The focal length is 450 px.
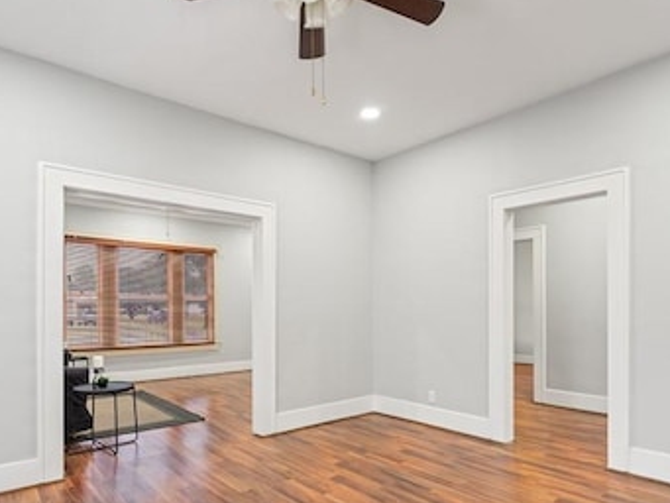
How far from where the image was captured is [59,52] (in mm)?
3247

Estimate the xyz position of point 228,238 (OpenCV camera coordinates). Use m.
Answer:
(-1.92, -0.13, 8.62)

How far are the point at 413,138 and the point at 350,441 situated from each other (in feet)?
9.61

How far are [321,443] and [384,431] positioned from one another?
2.22ft

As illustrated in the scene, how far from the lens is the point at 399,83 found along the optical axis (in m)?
3.48

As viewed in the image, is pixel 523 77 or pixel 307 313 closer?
pixel 523 77

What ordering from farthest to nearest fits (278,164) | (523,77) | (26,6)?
(278,164) > (523,77) > (26,6)

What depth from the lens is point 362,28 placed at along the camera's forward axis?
2847 millimetres

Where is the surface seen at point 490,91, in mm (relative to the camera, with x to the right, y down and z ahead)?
(1222, -1188, 3566)

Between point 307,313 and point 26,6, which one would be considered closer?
point 26,6

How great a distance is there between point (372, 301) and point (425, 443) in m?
1.76

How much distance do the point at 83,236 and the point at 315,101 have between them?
16.6 ft

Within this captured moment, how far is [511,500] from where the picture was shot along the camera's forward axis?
2475 mm

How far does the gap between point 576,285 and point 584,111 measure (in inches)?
99.1

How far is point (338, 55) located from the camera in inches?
124

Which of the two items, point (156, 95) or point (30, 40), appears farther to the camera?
point (156, 95)

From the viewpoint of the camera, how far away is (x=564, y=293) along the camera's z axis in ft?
17.2

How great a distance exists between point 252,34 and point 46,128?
1567 mm

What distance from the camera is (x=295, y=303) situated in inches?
172

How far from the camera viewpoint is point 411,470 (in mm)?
3012

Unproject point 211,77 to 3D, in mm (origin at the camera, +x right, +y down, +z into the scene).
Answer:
(-856, -1193, 3484)

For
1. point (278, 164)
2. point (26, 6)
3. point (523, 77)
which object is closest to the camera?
point (26, 6)

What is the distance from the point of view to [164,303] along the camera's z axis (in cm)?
785
